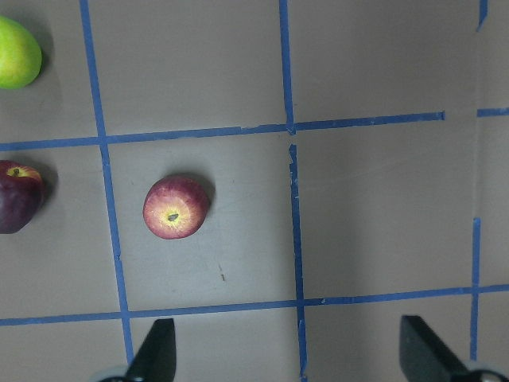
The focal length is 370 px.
Q: Before I do anything, I need to know how wide the red speckled apple at pixel (x=176, y=207) is. [meters] No need to be exact. Leave out the unit.
A: 0.07
Q: What depth would a depth sensor at the camera report for the red speckled apple at pixel (x=176, y=207)? [meters] No need to be exact. Leave out the unit.
A: 0.42
Q: Along the viewing direction, how far away is the lime green apple at pixel (x=16, y=52)? [meters] No need to be exact. Leave out the unit.
A: 0.40
Q: Report the depth value at the dark maroon apple at pixel (x=17, y=196). [meters] No need to be exact. Leave out the unit.
A: 0.42
